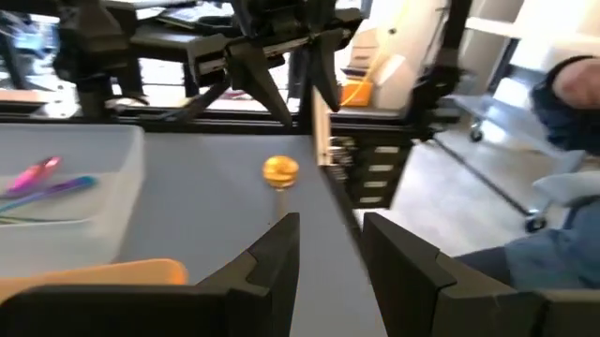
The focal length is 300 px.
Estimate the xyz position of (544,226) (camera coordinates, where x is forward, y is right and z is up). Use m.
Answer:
(1.830, 1.472, -0.334)

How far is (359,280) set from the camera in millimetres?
317

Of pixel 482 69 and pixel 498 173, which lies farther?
pixel 482 69

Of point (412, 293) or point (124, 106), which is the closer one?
point (412, 293)

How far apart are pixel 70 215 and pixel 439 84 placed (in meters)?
0.63

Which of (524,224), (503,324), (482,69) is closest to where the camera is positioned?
(503,324)

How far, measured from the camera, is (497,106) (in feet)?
9.27

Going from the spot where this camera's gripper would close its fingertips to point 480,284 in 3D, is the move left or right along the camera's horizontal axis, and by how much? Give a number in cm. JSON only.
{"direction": "right", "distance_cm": 2.5}

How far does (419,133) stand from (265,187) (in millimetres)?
379

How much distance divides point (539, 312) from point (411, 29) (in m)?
3.54

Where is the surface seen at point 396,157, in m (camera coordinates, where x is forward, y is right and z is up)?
(0.646, 0.199, 0.029)

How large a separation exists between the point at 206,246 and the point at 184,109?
28.5cm

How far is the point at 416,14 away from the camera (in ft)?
9.90

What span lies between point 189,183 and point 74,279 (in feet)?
0.71

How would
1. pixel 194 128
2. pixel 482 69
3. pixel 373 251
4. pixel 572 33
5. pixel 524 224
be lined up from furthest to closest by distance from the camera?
pixel 482 69, pixel 572 33, pixel 524 224, pixel 194 128, pixel 373 251

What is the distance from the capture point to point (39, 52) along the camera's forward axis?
2.00 meters

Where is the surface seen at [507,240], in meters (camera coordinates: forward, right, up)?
(1.756, 1.197, -0.402)

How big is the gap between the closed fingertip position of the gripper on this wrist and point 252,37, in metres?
0.23

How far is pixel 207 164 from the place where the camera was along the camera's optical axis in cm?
45.8

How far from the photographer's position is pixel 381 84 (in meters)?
3.24

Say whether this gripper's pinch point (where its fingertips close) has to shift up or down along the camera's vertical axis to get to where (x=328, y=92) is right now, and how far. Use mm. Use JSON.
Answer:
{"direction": "up", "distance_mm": 99}

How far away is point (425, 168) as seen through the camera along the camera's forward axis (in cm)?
238.2

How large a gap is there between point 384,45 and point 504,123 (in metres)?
1.42

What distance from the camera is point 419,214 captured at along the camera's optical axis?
1.85 meters

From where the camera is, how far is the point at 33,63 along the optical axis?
190.6 centimetres

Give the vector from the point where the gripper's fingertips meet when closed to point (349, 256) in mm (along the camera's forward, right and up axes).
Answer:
(235, 43, -77)

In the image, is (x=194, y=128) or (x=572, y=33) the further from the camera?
(x=572, y=33)
